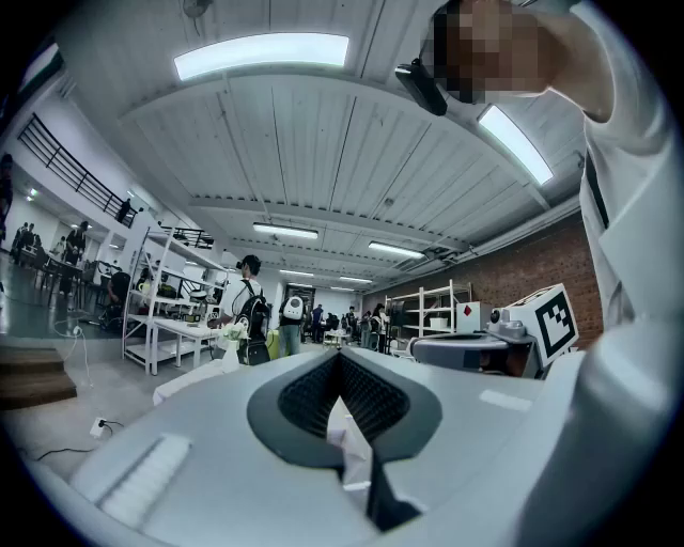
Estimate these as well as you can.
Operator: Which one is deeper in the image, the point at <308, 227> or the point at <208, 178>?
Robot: The point at <308, 227>
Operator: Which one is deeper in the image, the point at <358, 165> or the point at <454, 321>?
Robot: The point at <454, 321>
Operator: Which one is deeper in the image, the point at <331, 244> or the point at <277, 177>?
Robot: The point at <331, 244>
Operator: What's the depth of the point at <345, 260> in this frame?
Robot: 14.1 ft
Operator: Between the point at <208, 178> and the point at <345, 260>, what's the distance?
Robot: 11.5 ft
